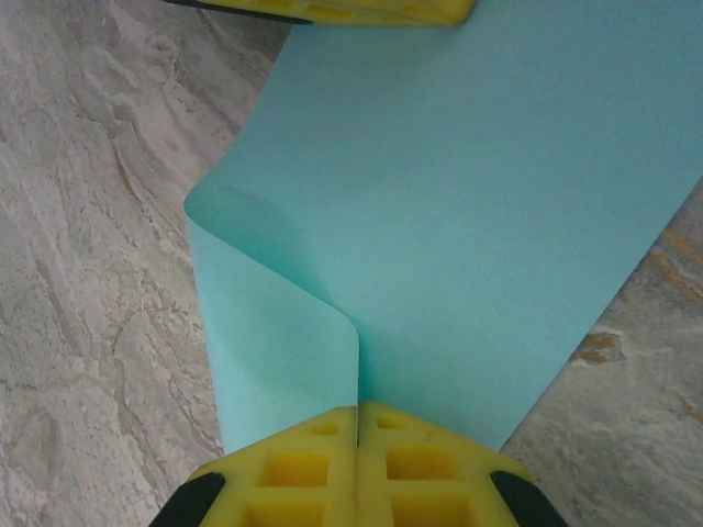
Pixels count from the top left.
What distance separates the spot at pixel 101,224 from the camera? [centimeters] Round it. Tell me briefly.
I'd say 15 centimetres.
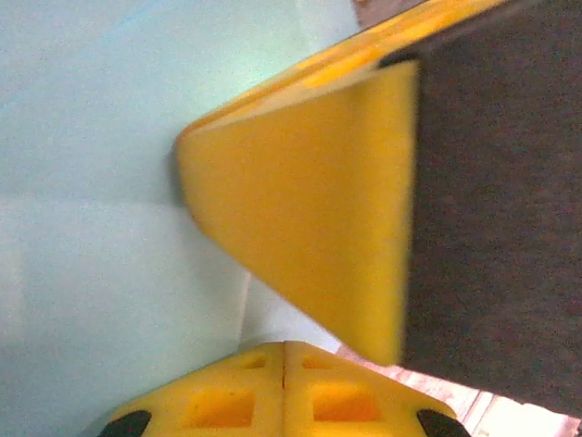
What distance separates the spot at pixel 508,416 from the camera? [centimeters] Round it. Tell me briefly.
I'd say 31 centimetres.
